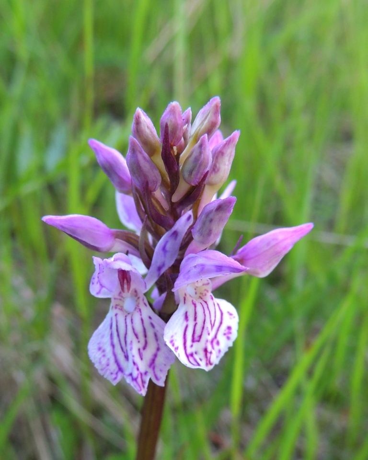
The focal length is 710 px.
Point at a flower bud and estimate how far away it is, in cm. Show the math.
Location: (270, 248)
Opposite edges: (244, 265), (312, 224)
Apparent span = √((312 − 244)² + (265 − 224)²) = 79 px
Real span ≈ 1.1 cm
Depth = focal length × real span / apparent span = 710 × 1.1 / 79 = 9.9 cm
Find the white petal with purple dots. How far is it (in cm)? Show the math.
Location: (201, 326)
Opposite edges: (196, 367), (205, 278)
Apparent span = √((205 − 196)² + (367 − 278)²) = 89 px
Real span ≈ 1.1 cm
Depth = focal length × real span / apparent span = 710 × 1.1 / 89 = 8.8 cm
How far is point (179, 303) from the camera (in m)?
0.092
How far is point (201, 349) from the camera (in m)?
0.089
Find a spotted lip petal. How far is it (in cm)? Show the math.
Location: (127, 328)
Opposite edges: (110, 257), (143, 394)
Apparent span = √((143 − 110)² + (394 − 257)²) = 141 px
Real span ≈ 1.8 cm
Depth = focal length × real span / apparent span = 710 × 1.8 / 141 = 9.1 cm
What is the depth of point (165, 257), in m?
0.090
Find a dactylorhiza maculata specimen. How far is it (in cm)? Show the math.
Location: (170, 248)
Opposite edges: (143, 394), (187, 109)
Apparent span = √((187 − 143)² + (394 − 109)²) = 288 px
Real span ≈ 3.8 cm
Depth = focal length × real span / apparent span = 710 × 3.8 / 288 = 9.4 cm
